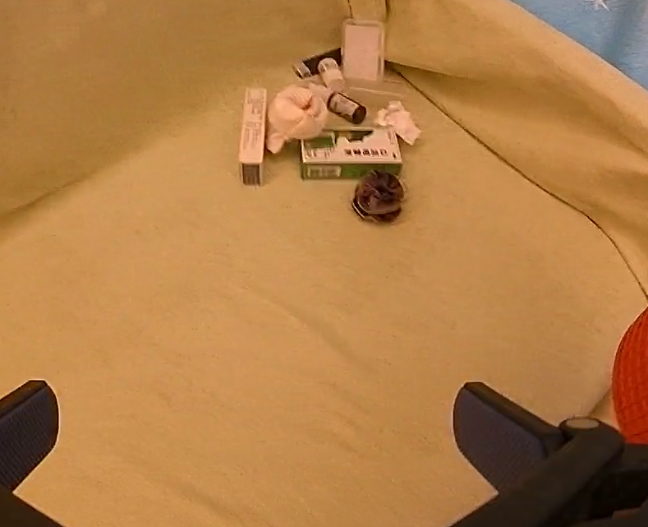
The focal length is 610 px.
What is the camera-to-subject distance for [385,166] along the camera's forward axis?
25.96 inches

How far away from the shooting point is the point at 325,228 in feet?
2.08

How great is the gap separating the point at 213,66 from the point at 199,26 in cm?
5.8

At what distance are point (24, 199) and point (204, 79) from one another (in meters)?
0.24

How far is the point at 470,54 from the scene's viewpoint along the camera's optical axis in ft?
2.21

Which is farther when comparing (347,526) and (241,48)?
(241,48)

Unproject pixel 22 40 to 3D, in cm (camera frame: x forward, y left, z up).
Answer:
(48.5, 26.8, 20.2)

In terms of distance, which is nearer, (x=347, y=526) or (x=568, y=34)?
(x=347, y=526)

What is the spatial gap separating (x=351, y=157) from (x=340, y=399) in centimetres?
26.2

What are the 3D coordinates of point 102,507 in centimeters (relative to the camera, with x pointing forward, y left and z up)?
(45.9, 18.0, -20.1)

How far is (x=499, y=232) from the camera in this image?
25.91 inches

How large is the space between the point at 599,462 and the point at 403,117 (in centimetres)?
63.2

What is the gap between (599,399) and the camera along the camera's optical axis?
0.56 m

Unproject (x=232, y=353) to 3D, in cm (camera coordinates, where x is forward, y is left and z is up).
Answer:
(55.2, 8.2, -8.1)

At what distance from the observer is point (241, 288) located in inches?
23.18

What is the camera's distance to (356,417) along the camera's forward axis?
0.53 meters

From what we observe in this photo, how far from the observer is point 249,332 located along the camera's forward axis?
1.852ft

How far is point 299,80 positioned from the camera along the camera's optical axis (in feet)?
2.36

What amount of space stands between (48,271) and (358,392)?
325 mm

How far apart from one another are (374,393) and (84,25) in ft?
1.42
